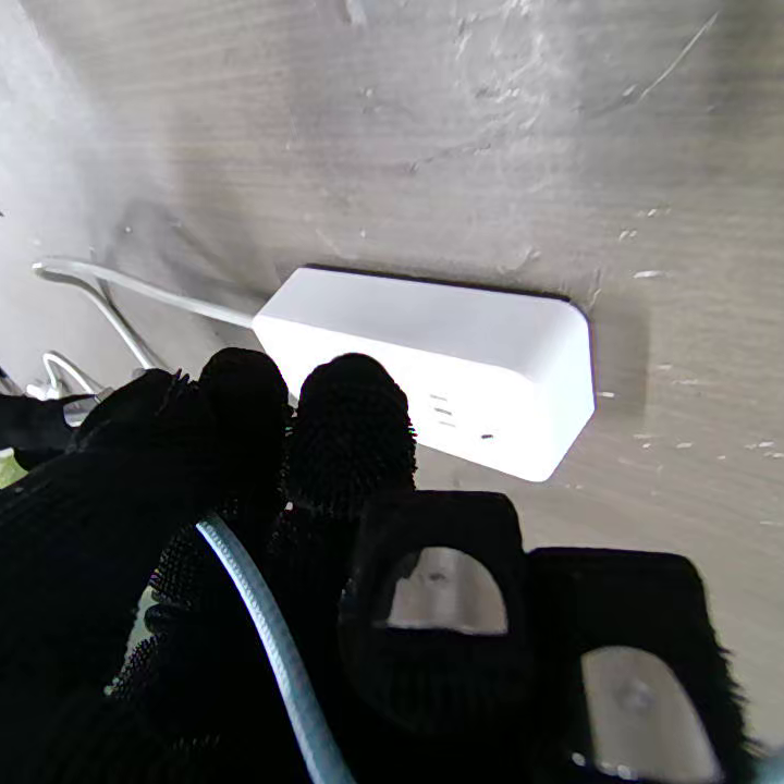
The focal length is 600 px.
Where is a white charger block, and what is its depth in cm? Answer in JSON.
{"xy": [481, 350], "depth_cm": 15.8}
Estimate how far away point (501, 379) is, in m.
0.156
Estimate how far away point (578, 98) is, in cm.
12.5
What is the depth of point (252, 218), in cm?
23.1
